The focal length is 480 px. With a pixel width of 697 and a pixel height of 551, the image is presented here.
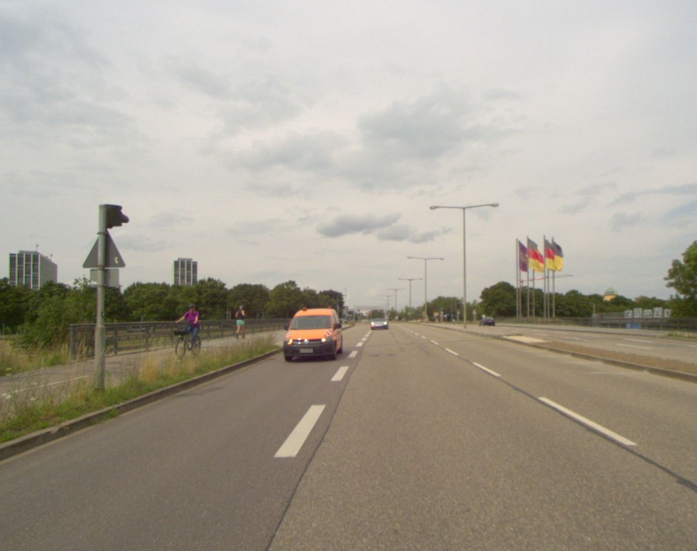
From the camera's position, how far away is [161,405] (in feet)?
29.9

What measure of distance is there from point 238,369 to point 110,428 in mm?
6957

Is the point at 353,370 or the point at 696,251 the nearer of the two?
the point at 353,370

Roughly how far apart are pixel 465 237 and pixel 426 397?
32.3m

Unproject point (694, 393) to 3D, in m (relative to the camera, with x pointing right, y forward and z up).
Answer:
(6.55, 8.70, -2.23)

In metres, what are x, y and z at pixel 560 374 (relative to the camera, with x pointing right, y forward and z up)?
(5.37, 11.77, -2.51)

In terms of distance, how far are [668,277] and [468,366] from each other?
99.5 feet

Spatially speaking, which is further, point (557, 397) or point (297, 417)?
point (557, 397)

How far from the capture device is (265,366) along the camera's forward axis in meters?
15.6

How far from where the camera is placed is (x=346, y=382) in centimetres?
1152

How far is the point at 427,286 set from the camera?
74.2 metres

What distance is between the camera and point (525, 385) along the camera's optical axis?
10.0 metres

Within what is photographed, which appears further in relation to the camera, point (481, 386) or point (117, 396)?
point (481, 386)

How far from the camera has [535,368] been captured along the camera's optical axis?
12825 millimetres

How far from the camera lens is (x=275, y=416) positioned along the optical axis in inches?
311

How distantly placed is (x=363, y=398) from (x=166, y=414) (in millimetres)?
3617

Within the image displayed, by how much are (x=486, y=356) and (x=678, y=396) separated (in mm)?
8130

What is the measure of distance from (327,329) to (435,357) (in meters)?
4.02

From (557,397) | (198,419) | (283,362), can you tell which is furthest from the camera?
(283,362)

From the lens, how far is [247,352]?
1638cm

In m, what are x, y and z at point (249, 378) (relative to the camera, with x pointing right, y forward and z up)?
(-2.70, 12.80, -2.84)

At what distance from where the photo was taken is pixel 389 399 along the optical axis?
8.91 m

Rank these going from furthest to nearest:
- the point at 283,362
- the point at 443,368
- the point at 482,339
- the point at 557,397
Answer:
the point at 482,339, the point at 283,362, the point at 443,368, the point at 557,397
